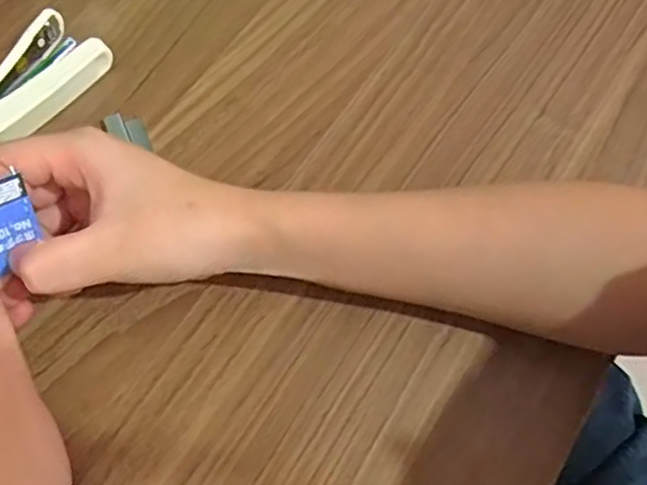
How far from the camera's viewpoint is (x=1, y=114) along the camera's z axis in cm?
34.3

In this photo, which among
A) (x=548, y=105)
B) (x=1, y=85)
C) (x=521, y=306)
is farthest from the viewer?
(x=548, y=105)

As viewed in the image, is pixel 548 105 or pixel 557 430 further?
pixel 548 105

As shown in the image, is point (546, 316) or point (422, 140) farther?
point (422, 140)

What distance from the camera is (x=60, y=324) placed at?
320 mm

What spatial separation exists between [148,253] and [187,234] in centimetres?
1.8

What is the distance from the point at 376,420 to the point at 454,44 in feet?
0.75

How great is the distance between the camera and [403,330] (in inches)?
13.09

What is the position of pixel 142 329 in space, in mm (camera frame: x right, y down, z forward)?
(-89, 43, 322)

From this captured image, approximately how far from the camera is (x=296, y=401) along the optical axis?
1.031 feet

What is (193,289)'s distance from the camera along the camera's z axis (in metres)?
0.33

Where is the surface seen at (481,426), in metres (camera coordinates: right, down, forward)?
(0.074, 0.086, 0.317)

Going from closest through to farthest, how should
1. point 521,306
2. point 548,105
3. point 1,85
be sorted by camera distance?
point 521,306
point 1,85
point 548,105

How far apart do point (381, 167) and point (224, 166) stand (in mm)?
86

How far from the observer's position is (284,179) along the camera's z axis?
1.190ft

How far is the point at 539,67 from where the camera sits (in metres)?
0.40

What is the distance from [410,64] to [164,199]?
0.19 metres

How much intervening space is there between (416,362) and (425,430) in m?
0.03

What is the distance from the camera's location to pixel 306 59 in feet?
1.28

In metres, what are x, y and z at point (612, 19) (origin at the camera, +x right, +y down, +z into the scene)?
(0.178, -0.138, 0.422)

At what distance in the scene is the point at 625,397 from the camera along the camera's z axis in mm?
564

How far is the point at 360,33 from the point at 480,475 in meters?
0.25
